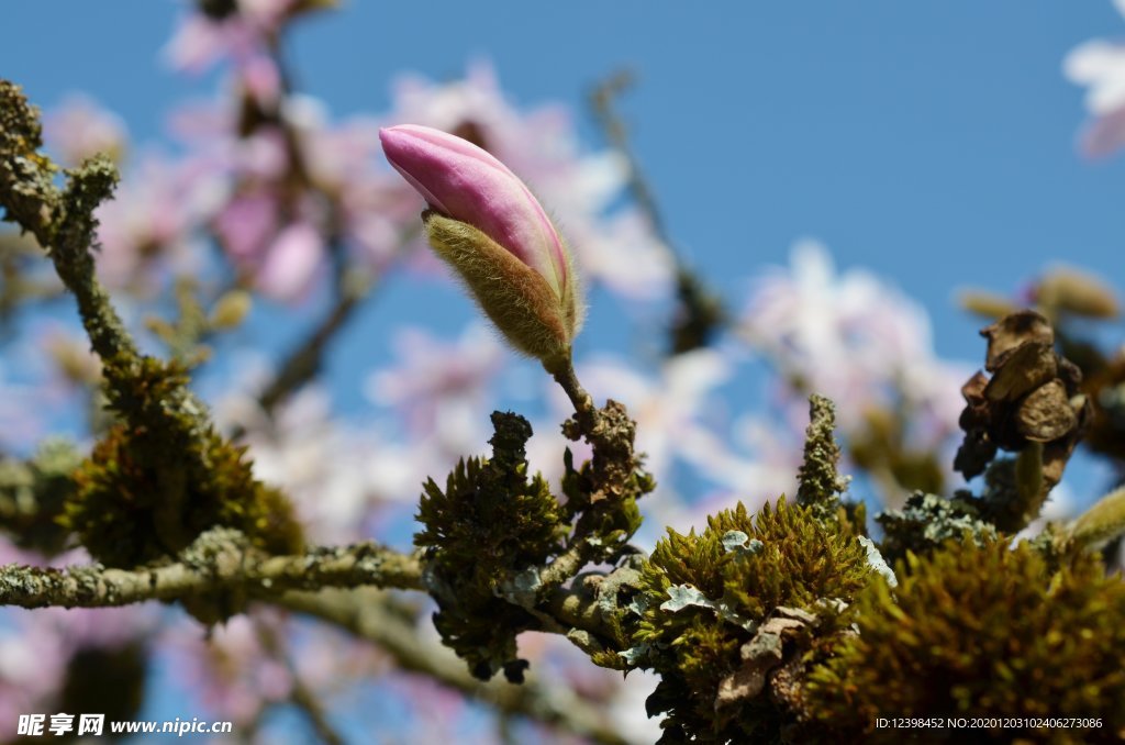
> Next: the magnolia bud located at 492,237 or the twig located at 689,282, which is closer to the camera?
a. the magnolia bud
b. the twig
a
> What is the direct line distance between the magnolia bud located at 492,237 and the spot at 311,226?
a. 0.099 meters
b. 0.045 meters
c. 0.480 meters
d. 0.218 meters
c
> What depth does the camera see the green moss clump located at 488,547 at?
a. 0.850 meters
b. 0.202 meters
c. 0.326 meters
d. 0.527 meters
c
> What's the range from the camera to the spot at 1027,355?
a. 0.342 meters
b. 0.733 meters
a
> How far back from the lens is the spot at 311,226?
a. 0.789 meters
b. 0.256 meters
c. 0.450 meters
a
